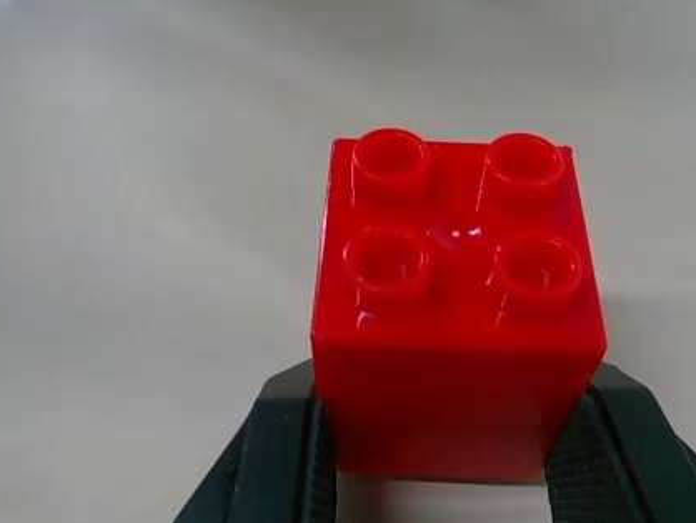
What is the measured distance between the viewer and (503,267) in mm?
71

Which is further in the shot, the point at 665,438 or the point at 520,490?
the point at 520,490

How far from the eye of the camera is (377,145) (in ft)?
0.279

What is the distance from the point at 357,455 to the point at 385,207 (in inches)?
1.31

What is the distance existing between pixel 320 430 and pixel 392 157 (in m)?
0.036

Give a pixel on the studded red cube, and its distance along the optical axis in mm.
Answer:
(458,297), 73 mm

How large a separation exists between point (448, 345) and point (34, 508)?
0.242 feet

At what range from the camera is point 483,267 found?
0.075 metres

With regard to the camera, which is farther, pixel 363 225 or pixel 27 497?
pixel 27 497

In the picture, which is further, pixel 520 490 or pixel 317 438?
pixel 520 490

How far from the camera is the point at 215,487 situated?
6.6cm

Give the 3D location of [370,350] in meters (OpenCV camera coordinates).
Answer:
(0.002, 0.010, 0.071)

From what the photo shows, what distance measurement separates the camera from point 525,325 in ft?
0.228

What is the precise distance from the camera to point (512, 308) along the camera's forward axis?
0.230ft

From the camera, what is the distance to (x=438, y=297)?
73 mm

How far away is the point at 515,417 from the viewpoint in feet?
0.254

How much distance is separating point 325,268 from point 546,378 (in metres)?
0.028

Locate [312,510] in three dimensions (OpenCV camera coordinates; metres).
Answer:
(-0.004, 0.025, 0.064)
